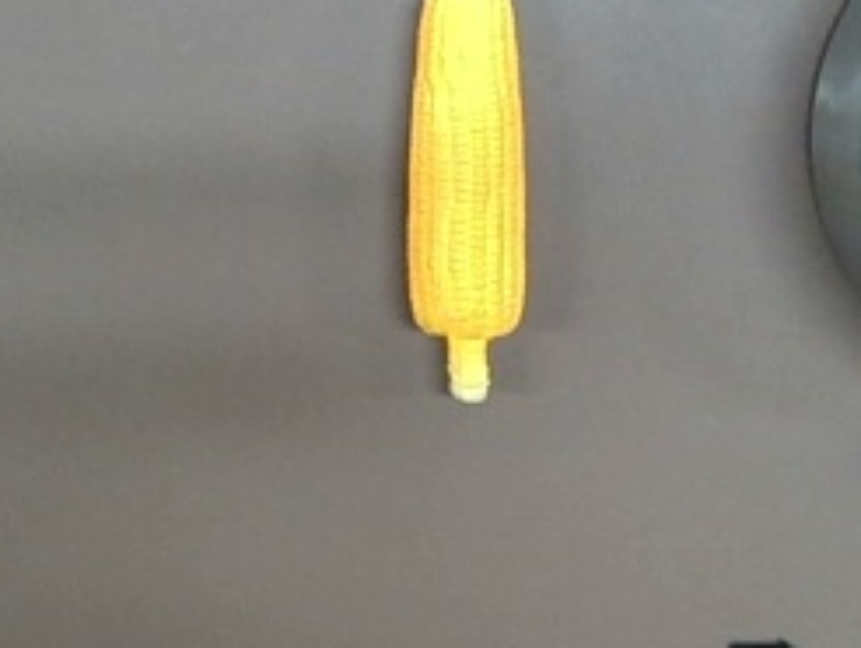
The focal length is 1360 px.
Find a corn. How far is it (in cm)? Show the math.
Position in the image: (463, 166)
Edges: (411, 157), (523, 157)
Size in the image = 523 - 411 = 112 px
Actual size ≈ 4.6 cm
Depth = focal length * actual size / size in the image = 1360 * 4.6 / 112 = 55.9 cm
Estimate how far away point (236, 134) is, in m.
0.602
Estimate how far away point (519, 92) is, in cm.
59.6
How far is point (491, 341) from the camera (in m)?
0.609
